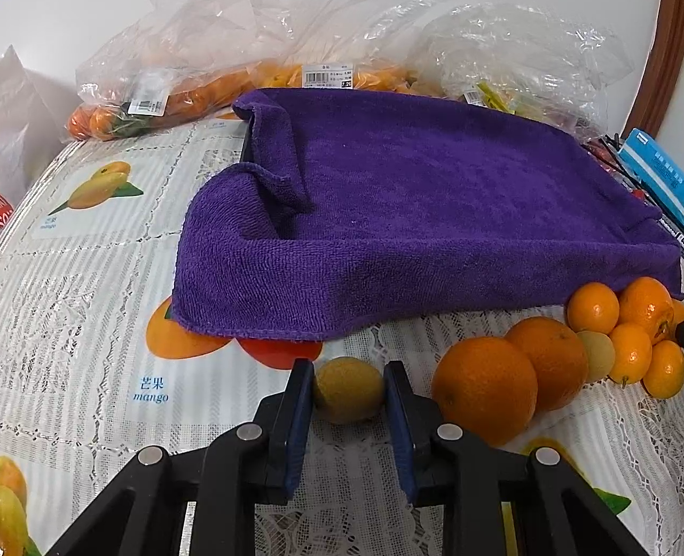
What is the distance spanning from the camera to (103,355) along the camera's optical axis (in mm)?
118

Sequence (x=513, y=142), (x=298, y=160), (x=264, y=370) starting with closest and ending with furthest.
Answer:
(x=264, y=370)
(x=298, y=160)
(x=513, y=142)

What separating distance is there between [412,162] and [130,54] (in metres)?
0.281

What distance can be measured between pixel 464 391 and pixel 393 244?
0.060 metres

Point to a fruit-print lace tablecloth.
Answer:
(59,343)

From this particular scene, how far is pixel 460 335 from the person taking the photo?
145 mm

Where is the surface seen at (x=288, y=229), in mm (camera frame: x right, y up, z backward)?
(-28, 25, -170)

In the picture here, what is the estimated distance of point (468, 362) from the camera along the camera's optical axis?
0.328 feet

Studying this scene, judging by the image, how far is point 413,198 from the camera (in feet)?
0.671

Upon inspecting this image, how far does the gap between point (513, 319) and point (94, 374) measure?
8.08 inches

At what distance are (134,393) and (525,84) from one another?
16.45 inches

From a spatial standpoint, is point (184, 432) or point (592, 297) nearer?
point (184, 432)

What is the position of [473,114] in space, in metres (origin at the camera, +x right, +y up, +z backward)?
(0.129, 0.164, -0.278)

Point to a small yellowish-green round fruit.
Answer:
(347, 391)

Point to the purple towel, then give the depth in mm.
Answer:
(433, 204), 203 mm

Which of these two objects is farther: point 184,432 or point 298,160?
point 298,160

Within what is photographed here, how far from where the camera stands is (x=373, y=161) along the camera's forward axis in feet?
0.766

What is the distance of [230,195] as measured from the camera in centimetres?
13.4

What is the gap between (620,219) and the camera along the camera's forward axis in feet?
0.707

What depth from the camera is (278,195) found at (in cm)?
16.3
